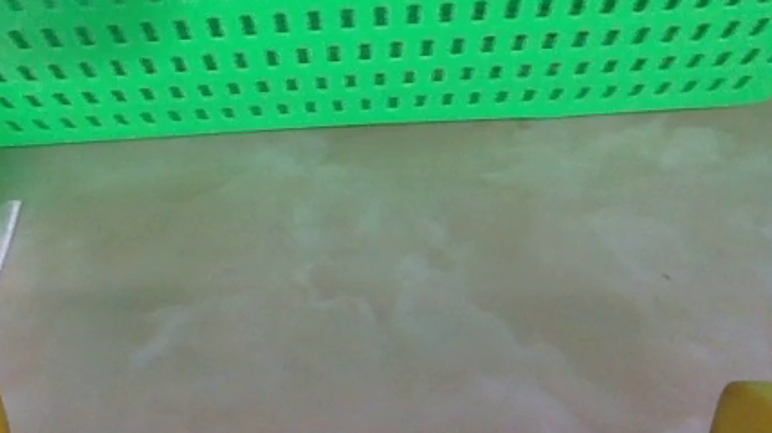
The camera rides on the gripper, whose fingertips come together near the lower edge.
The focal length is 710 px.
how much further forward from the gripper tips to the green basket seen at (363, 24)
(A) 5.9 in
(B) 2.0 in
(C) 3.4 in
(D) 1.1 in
C

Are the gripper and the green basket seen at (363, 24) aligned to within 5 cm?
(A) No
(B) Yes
B

